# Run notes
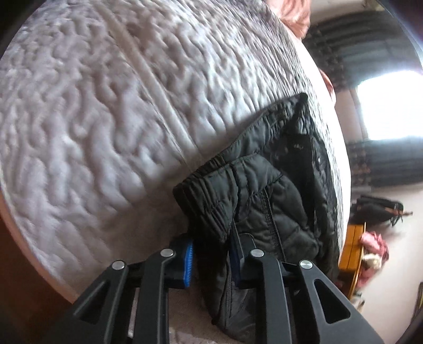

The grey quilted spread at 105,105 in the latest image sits 0.091 m from the camera.
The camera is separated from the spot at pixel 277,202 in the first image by 0.184 m.
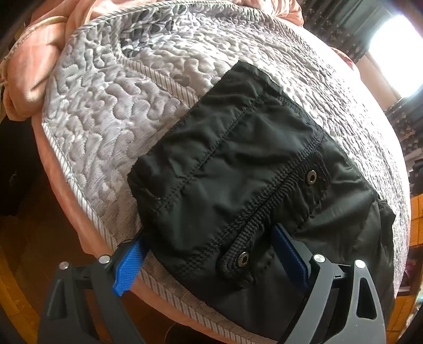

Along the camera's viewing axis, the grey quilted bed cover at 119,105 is 0.144 m out.
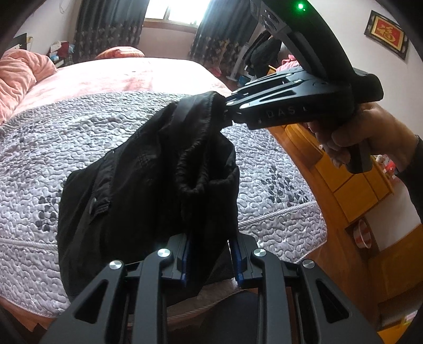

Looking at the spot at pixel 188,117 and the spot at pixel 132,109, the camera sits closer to the spot at pixel 188,117.
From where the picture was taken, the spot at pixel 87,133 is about 0.366 m away.
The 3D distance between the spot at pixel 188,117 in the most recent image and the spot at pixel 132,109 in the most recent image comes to 0.493 m.
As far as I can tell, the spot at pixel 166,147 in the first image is 0.119 m from the camera.
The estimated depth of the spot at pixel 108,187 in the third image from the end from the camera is 0.093 m.
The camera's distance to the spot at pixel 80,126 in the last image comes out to 0.367 m.
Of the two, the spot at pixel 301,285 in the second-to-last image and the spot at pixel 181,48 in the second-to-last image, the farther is the spot at pixel 181,48 in the second-to-last image.
